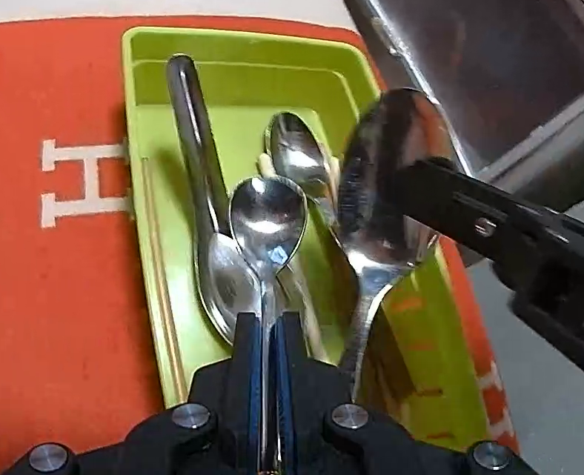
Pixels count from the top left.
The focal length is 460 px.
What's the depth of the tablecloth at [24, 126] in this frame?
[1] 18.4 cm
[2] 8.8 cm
1
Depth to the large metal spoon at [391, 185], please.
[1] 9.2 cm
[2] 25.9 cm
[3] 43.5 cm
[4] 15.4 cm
4
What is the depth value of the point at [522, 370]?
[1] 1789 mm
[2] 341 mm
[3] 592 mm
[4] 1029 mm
3
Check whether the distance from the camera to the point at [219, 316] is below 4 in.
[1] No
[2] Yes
1
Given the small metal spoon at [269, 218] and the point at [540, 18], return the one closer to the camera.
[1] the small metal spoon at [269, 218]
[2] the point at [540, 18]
1
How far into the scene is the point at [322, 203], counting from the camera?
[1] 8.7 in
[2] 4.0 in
1
